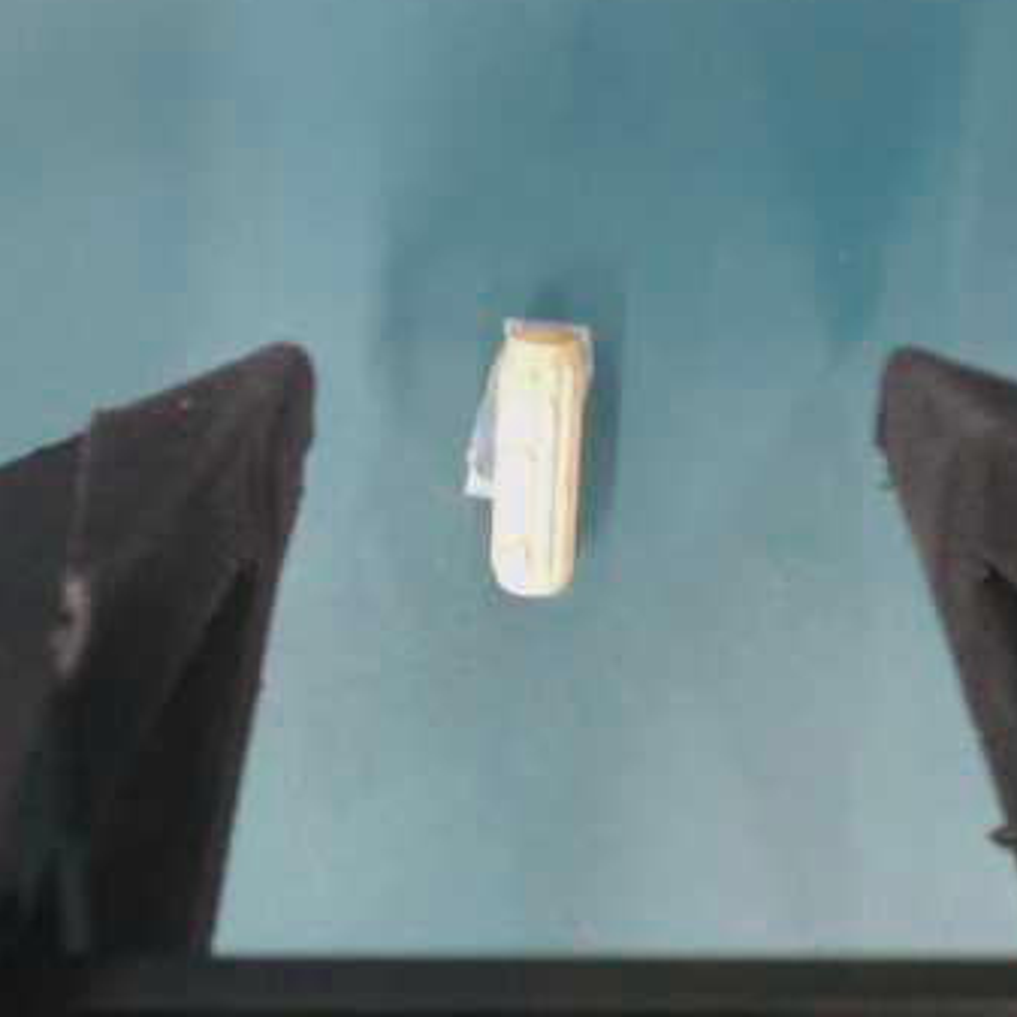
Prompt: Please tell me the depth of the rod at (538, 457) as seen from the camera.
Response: 15 cm.

